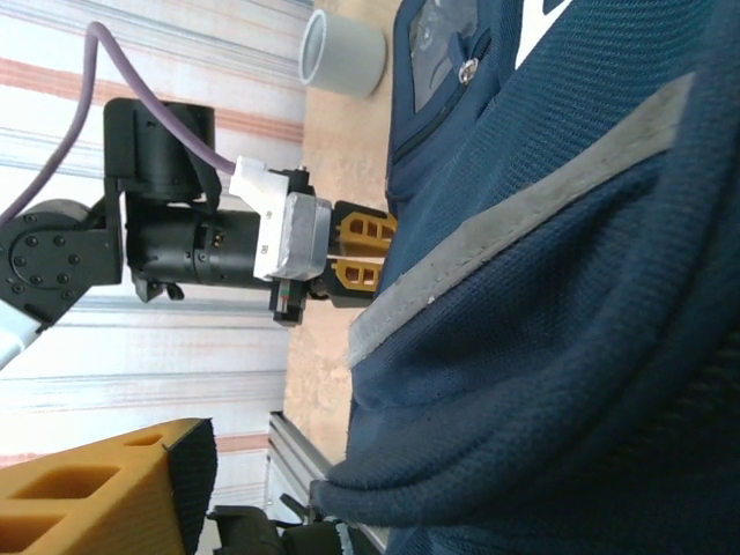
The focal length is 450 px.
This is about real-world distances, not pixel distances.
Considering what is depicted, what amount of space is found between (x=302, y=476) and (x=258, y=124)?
1.777 feet

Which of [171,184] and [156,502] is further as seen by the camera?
[171,184]

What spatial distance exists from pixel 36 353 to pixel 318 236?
579 millimetres

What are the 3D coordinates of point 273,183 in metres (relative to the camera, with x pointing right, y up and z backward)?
(-0.055, 0.052, -0.253)

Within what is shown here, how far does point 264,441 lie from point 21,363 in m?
0.369

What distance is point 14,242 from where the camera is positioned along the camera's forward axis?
0.253 meters

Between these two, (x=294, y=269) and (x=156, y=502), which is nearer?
(x=156, y=502)

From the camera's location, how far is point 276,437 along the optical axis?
74.3 centimetres

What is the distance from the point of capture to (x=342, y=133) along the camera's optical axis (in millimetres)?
569

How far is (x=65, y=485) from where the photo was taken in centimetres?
7.1

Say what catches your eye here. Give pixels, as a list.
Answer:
- blue fabric [555, 348]

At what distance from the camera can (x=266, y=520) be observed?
44.1cm

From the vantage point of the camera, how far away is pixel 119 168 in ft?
0.898

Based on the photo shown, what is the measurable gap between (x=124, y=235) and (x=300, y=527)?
1.159ft

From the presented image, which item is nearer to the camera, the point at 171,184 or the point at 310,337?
the point at 171,184

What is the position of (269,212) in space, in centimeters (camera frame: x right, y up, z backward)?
(-5.6, 3.5, -25.0)

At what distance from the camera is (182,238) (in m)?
0.290

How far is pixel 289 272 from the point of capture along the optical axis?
25.1 centimetres
